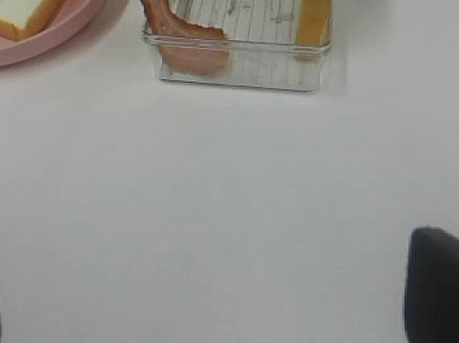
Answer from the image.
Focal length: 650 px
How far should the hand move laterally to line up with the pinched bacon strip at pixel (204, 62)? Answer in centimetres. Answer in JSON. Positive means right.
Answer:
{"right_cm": 1.7}
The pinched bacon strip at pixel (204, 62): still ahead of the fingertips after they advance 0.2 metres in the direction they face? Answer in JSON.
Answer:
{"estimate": true}
